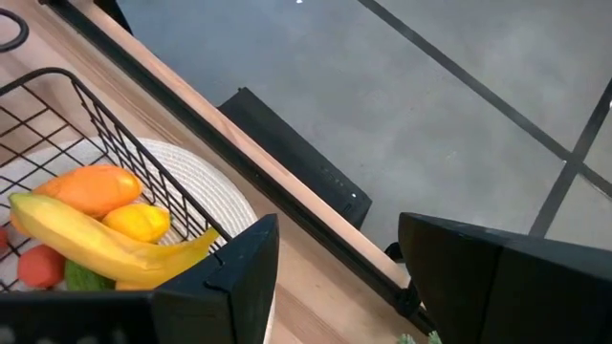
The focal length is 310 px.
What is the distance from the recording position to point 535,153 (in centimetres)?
163.8

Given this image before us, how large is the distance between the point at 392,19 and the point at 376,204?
1.111 m

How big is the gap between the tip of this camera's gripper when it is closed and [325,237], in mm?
282

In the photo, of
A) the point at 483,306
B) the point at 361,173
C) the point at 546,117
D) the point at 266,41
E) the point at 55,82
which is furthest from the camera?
the point at 546,117

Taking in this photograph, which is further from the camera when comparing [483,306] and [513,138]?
[513,138]

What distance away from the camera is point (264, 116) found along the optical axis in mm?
834

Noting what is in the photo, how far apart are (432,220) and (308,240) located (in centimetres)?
31.0

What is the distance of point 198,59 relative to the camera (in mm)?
1484

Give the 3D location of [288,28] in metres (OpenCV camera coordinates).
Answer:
(-0.126, -0.768, 1.634)

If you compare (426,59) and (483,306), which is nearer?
(483,306)

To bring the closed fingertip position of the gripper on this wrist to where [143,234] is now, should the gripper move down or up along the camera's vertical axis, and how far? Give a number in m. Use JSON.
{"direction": "down", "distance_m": 0.044}

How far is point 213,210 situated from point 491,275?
355 mm

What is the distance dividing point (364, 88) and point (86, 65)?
1340 mm

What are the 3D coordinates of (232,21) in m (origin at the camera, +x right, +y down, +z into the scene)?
(-0.407, -0.781, 1.584)

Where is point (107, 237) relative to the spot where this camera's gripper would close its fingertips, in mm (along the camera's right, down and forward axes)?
(-199, 40, 174)

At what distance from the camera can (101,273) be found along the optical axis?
279 mm

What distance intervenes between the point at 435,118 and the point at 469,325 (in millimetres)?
1675

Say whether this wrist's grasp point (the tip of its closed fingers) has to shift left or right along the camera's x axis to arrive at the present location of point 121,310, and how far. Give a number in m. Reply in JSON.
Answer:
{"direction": "left", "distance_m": 0.032}

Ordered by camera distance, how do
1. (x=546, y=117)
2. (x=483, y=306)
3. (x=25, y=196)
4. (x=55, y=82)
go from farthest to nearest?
(x=546, y=117) → (x=55, y=82) → (x=25, y=196) → (x=483, y=306)

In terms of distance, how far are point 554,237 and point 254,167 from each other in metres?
1.692

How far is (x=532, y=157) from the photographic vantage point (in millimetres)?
1625

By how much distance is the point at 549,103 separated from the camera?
1.770 metres

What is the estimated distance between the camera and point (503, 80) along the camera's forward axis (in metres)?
1.766

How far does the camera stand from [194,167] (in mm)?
391

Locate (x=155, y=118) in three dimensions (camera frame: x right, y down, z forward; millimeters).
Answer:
(-206, -72, 406)

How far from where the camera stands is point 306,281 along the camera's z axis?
374 mm

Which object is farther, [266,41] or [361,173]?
[266,41]
